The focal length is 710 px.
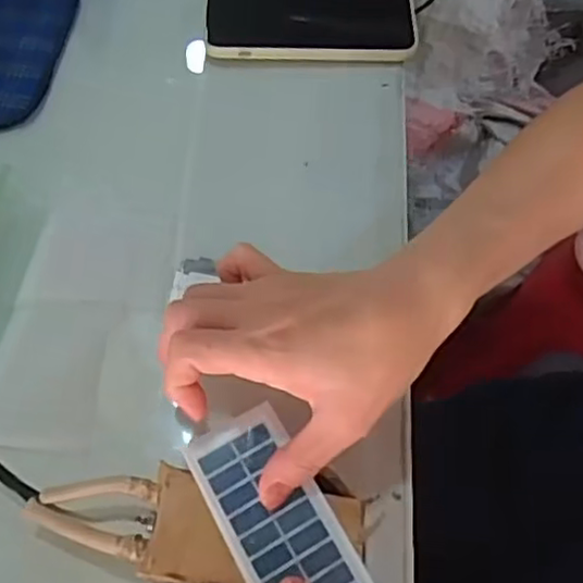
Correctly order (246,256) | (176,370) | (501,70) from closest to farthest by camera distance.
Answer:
(176,370) → (246,256) → (501,70)

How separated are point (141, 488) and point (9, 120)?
11.48 inches

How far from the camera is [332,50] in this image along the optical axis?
0.527 metres

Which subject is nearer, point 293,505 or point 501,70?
point 293,505

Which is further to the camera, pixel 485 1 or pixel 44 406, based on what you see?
pixel 485 1

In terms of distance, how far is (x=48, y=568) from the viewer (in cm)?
38.2

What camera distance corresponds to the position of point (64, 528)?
0.366 metres

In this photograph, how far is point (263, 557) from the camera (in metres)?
0.352

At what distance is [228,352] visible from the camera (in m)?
0.338

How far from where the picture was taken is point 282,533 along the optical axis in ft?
1.173

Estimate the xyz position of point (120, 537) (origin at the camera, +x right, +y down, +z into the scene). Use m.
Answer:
(-0.086, 0.121, 0.361)

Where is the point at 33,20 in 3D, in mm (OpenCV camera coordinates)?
(-205, -216, 532)

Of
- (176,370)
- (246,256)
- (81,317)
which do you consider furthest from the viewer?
(81,317)

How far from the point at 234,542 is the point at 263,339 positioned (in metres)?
0.099

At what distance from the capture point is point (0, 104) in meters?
0.502

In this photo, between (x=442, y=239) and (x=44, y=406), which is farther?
(x=44, y=406)

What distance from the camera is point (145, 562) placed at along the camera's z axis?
1.154ft

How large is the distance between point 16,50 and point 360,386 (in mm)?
378

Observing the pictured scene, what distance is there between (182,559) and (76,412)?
11.1 centimetres

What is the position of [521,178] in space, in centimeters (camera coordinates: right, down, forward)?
(11.9, -6.0, 38.4)

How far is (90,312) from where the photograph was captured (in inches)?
16.98

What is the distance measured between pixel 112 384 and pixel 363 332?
0.540ft

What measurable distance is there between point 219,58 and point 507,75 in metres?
0.686
